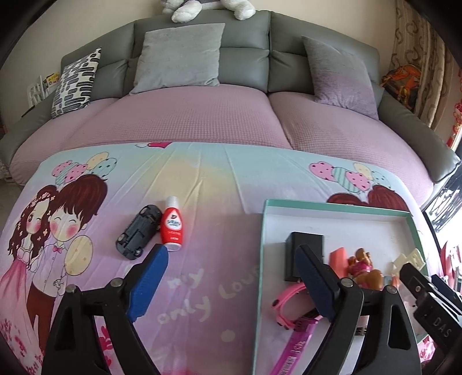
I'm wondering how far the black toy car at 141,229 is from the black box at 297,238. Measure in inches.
Approximately 7 in.

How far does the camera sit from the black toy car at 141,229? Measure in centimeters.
Approximately 19 cm.

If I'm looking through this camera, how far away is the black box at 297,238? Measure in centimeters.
Approximately 18 cm.

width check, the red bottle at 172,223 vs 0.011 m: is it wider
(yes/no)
Yes.

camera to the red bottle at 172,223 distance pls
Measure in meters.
Approximately 0.20 m.

